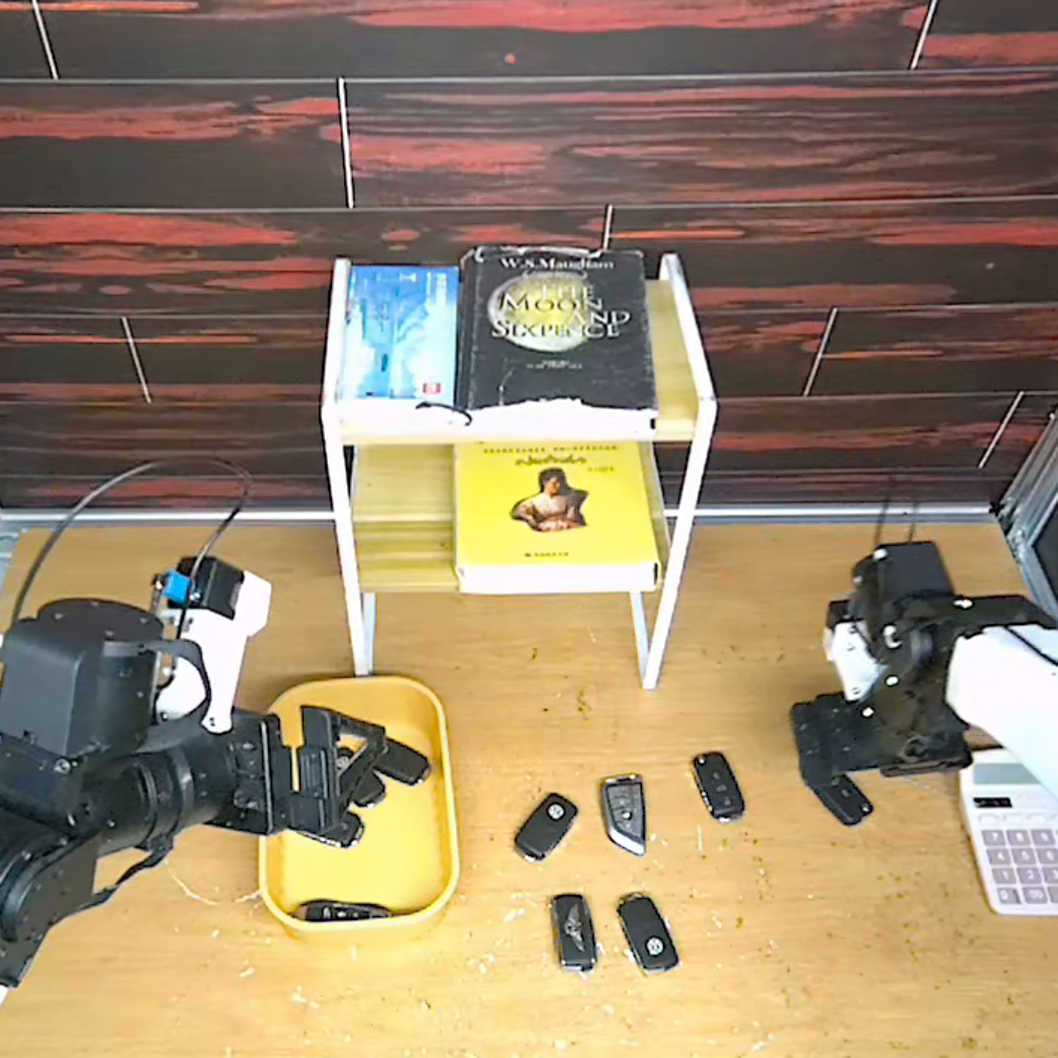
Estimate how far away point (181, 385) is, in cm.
111.5
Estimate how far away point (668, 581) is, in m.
0.954
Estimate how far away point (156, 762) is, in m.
0.549
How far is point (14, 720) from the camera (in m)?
0.484
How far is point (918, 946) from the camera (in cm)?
92.2
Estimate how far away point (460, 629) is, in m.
1.145
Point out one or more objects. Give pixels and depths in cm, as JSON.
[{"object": "black flip car key", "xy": [543, 828], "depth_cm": 98.1}, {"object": "blue book", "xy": [410, 358], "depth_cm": 86.4}, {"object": "yellow book", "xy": [534, 514], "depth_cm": 96.8}, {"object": "black car key with logo", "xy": [647, 933], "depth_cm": 91.4}]
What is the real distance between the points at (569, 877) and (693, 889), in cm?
10.8
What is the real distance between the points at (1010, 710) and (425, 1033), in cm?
50.4
